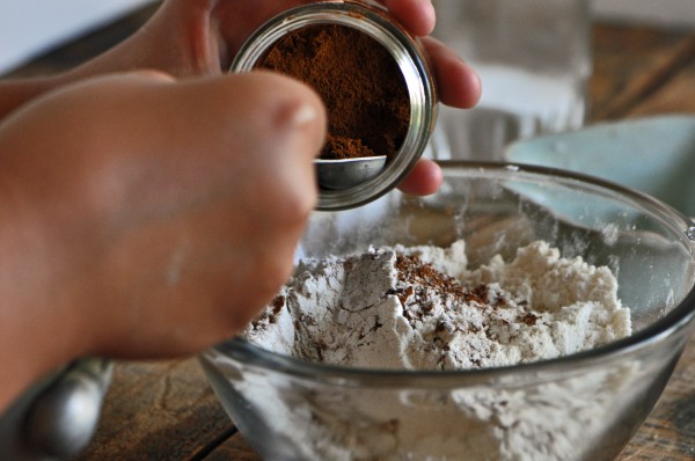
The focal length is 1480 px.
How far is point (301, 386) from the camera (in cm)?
36.7
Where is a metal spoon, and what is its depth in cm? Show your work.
Position in the image: (348, 172)
Edges: (317, 176), (385, 163)
Size in pixels = √((385 - 317)² + (176 - 163)²) = 69 px
Actual size ≈ 2.0 cm
Depth = focal length × actual size / size in pixels = 1480 × 2.0 / 69 = 42.9 cm
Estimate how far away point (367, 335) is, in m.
0.417
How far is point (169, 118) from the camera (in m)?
0.335
